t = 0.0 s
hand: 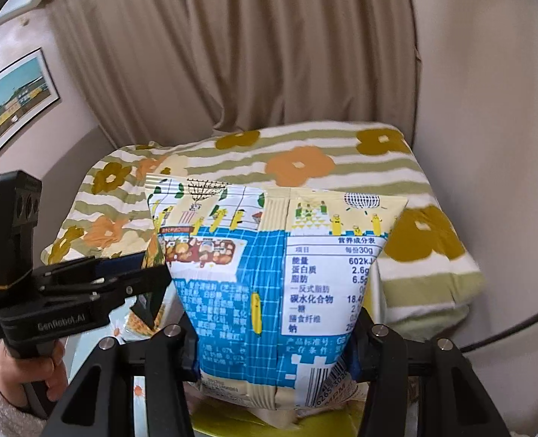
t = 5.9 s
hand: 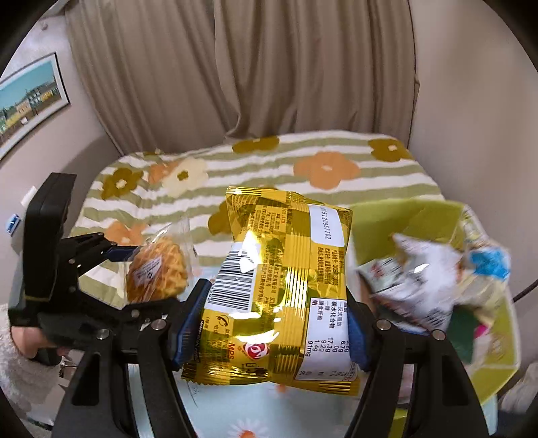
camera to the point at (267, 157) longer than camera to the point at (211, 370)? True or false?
True
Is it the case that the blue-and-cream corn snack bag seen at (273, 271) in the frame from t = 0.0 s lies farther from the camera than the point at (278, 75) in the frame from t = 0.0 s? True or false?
False
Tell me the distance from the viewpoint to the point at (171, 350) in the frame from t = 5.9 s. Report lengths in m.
Approx. 0.061 m
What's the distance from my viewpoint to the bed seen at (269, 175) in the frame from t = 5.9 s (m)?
Approx. 0.856 m
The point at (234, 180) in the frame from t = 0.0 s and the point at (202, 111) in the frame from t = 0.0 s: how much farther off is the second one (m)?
Approx. 0.383 m
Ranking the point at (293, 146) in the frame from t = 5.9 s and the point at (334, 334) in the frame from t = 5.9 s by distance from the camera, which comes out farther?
The point at (293, 146) in the frame from t = 5.9 s
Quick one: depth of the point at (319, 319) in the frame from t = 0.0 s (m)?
Approx. 0.072 m
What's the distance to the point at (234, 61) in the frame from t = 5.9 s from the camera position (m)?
Approx. 0.856 m
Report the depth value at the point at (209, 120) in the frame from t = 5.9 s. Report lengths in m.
Approx. 1.190 m
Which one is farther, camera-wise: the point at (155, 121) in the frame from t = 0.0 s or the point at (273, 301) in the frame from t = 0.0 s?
The point at (155, 121) in the frame from t = 0.0 s
